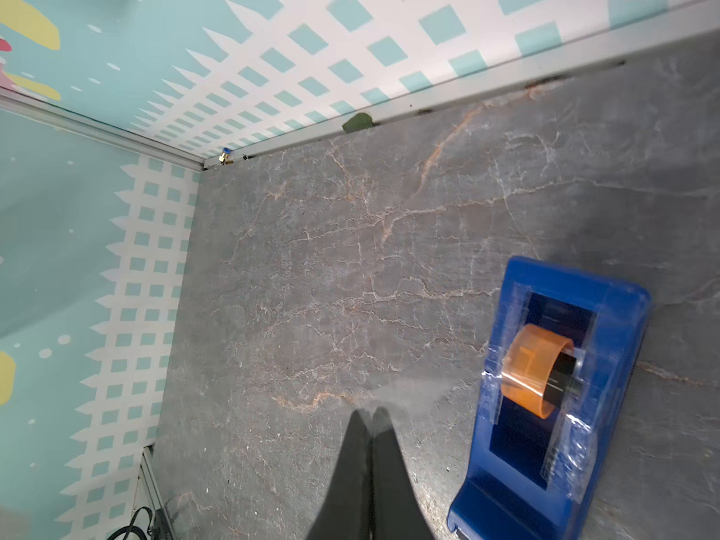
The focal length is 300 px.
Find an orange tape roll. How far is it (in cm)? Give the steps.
Position in the image: (535, 374)
Edge pixels: (521, 405), (546, 330)
Apparent size = sqrt((546 - 521)^2 + (405 - 330)^2) = 79 px
Real size ≈ 3.7 cm
Distance = focal length * real size / apparent size = 300 * 3.7 / 79 = 14.1 cm
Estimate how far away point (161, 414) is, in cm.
74.7
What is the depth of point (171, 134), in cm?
66.7
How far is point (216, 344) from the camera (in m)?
0.571
